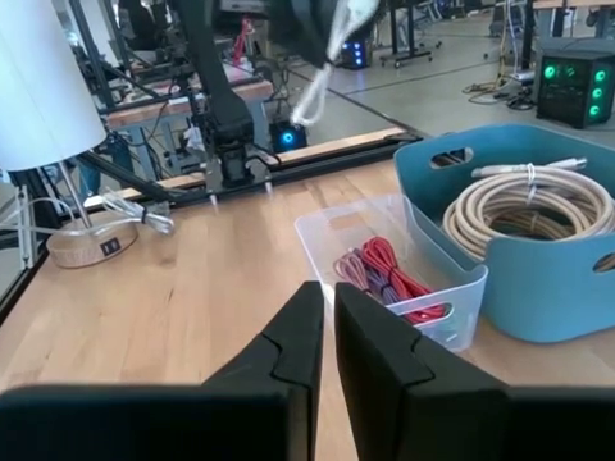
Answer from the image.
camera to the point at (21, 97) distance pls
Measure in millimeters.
531 millimeters
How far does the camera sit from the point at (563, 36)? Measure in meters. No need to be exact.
3.46 meters
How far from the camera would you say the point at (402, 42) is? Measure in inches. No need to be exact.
211 inches
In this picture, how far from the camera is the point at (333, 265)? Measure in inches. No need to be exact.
20 inches
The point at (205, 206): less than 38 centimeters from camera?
no
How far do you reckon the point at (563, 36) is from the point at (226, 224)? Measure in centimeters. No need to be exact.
389 centimeters
